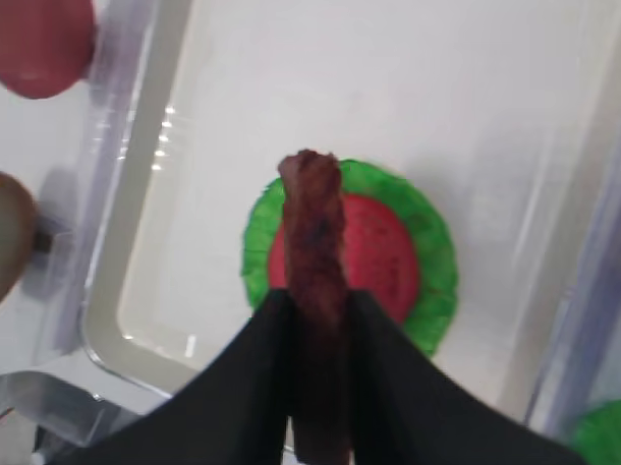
[request] Would you say the patty @ (315, 225) lies more than 7 cm from where the camera is? Yes or no?
[reply] Yes.
[request] The point at (557, 134) — depth? Tell me briefly.
[reply] Close to 26.3 cm.
[request] How far from the camera would you say the tomato slice @ (387, 263) is? Tell me briefly.
[reply] Depth: 25.7 cm.
[request] Give me the difference in range between the point at (297, 216) and the point at (240, 409), the first being farther. Tell me briefly.
[reply] Estimated 4.5 cm.
[request] Which one's further back, the point at (175, 168) or the point at (457, 23)? Tell me briefly.
[reply] The point at (175, 168) is further.
